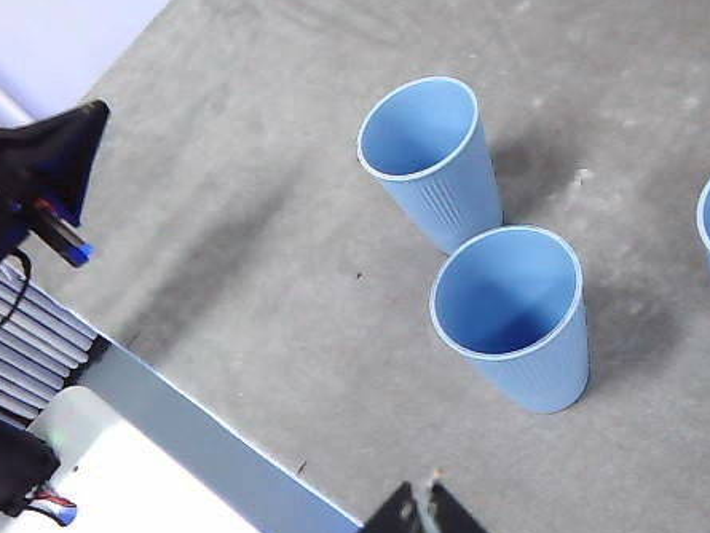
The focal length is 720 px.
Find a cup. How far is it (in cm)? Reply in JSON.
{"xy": [425, 149], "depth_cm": 51.1}
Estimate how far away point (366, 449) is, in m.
0.49
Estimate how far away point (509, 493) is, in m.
0.44
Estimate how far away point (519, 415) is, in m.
0.47
